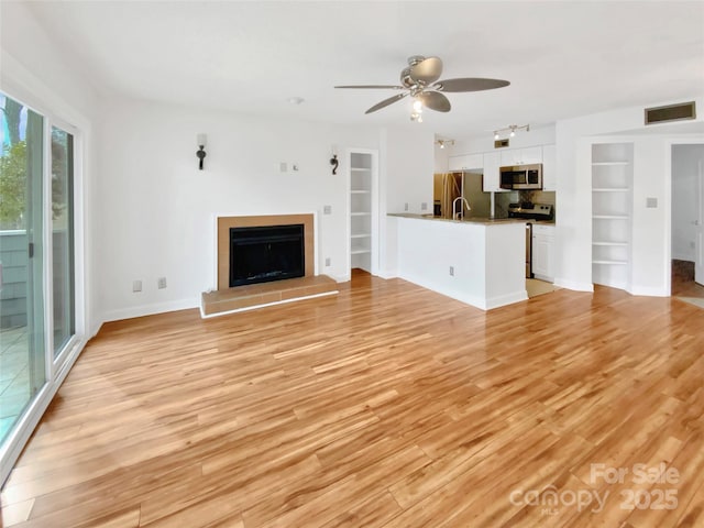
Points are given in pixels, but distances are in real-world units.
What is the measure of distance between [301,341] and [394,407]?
4.48ft

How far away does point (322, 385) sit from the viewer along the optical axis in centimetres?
259

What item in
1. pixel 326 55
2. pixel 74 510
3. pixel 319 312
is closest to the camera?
pixel 74 510

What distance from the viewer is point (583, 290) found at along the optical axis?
4.98 m

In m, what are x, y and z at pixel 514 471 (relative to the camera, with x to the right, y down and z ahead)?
(0.81, 1.04, 1.73)

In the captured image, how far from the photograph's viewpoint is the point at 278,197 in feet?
16.2

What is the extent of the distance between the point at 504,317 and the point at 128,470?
12.0 ft

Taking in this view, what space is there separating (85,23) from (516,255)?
4707 millimetres

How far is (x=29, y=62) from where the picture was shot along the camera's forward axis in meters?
2.09

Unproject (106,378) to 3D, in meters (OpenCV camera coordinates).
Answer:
(-1.92, 0.90, 2.71)

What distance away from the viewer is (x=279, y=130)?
15.9 ft

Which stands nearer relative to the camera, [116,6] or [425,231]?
[116,6]

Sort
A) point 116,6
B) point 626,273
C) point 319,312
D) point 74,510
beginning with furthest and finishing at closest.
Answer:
point 626,273, point 319,312, point 116,6, point 74,510

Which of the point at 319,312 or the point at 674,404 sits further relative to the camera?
the point at 319,312

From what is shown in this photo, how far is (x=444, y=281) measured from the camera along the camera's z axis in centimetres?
489

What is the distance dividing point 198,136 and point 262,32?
2.30 m

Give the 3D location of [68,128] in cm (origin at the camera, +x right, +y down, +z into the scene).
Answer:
(-245, -118, 300)

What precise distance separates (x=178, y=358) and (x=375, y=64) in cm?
306

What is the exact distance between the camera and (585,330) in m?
3.54

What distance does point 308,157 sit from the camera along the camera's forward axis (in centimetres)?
512

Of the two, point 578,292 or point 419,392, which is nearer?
point 419,392

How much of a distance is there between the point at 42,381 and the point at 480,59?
4.07 metres

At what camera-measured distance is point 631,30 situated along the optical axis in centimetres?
238
